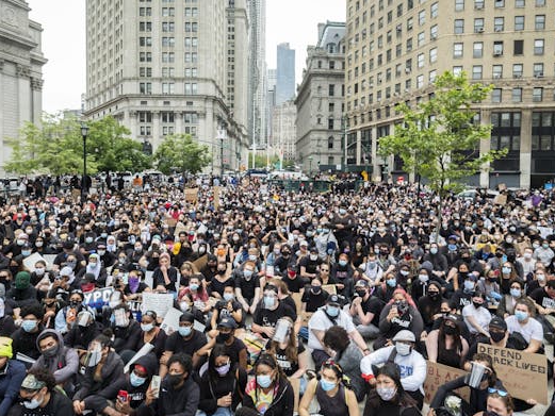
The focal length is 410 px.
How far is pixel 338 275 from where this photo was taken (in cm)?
1244

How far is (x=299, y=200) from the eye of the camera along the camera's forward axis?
3266cm

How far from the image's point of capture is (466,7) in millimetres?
58198

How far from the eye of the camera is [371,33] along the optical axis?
7779 cm

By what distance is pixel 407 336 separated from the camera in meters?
6.19

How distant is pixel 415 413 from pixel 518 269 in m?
9.58

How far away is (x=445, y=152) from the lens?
2126 centimetres

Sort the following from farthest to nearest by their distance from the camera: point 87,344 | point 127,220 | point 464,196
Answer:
point 464,196
point 127,220
point 87,344

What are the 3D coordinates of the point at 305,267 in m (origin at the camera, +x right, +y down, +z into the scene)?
(0.83, 1.82, 12.52)

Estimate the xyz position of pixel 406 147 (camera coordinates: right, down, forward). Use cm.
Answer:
(691, -328, 2210)

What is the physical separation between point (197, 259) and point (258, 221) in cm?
693

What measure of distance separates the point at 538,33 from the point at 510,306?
6276 cm

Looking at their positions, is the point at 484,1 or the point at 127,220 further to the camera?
the point at 484,1

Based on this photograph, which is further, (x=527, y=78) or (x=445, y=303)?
(x=527, y=78)

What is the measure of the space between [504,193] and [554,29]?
3886cm

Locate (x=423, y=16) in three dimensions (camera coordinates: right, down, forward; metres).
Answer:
(22.23, -29.35, 62.37)

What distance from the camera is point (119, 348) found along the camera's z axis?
7.40 meters

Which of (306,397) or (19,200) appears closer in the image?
(306,397)

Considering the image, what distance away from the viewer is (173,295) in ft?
31.8

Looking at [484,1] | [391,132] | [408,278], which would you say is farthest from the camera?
[391,132]

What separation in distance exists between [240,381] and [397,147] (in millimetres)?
19156

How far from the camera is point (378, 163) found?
77.7 metres

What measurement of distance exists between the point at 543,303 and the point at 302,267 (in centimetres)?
625
